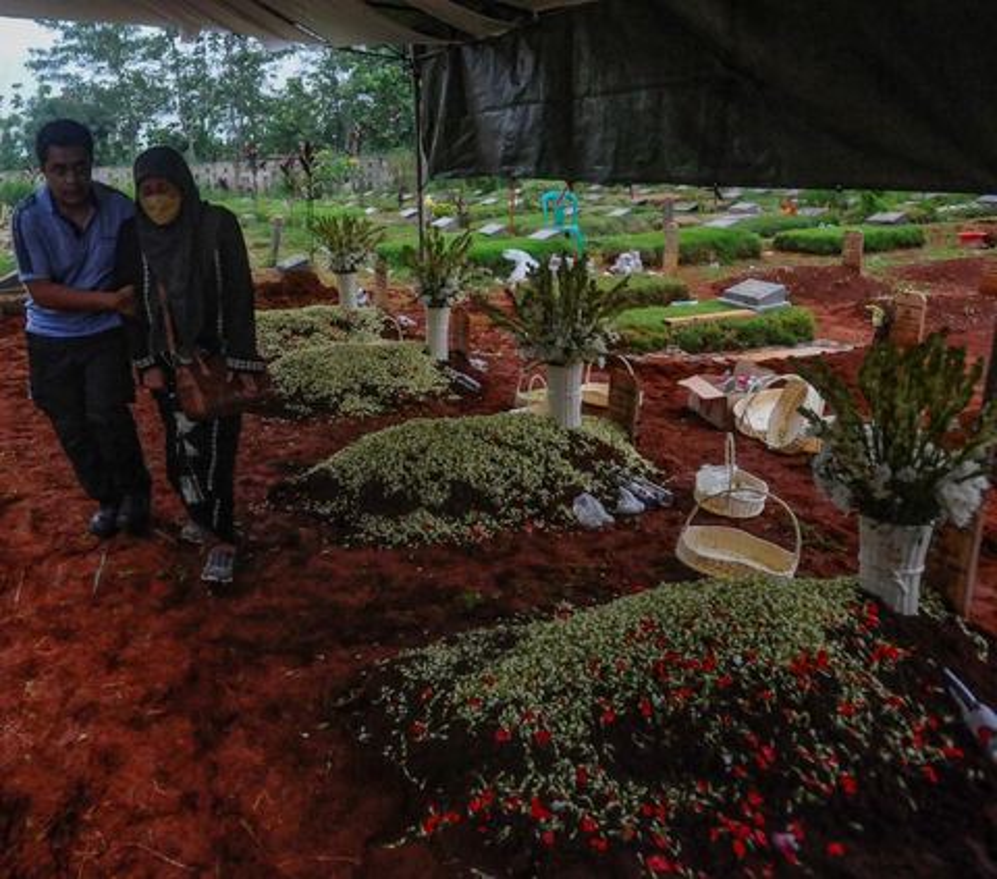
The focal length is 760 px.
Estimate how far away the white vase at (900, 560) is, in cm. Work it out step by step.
Edges: (900, 525), (900, 615)
True span ≈ 28.0 cm
Apparent span = 615 − 525 = 90 px
Distance from the camera = focal length × true span ÷ apparent span = 760 × 28.0 ÷ 90 = 236.4 cm
